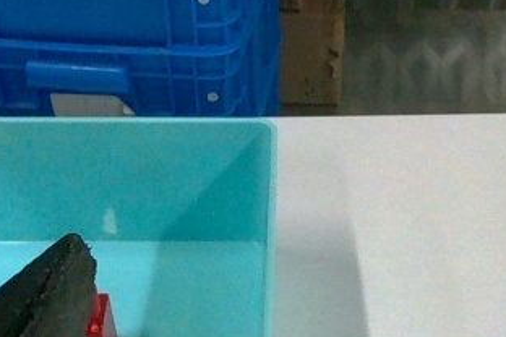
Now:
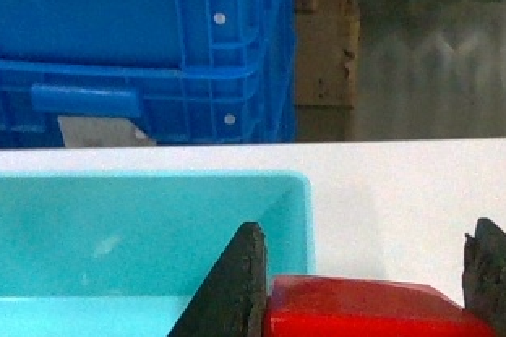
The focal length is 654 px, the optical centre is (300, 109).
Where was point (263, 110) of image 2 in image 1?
[246, 93]
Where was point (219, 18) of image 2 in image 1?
out of view
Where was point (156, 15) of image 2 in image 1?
out of view
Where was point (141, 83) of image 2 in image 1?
[129, 60]
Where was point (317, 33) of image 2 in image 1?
[302, 31]
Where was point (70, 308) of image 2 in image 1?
hidden
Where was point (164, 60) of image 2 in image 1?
[152, 39]
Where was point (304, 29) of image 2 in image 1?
[290, 28]
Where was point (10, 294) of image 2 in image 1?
[1, 237]
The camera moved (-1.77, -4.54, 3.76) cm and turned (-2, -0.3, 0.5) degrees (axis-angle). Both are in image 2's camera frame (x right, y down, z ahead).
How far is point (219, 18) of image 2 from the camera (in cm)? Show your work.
Match in image 1: out of view, so can't triangulate
Depth ≈ 58.1 cm
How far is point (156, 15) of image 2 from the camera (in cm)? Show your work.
Match in image 1: out of view, so can't triangulate
Depth ≈ 58.3 cm
